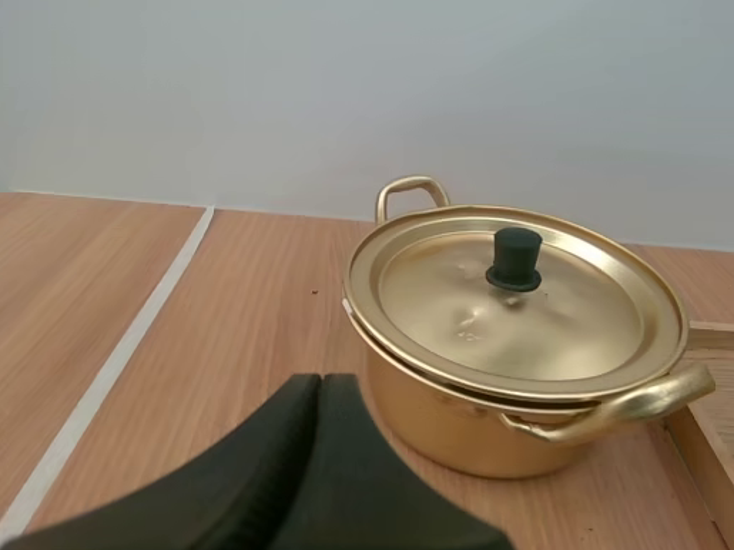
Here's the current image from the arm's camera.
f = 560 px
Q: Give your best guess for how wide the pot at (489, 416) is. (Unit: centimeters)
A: 15.2 cm
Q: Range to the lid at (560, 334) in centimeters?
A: 25.4 cm
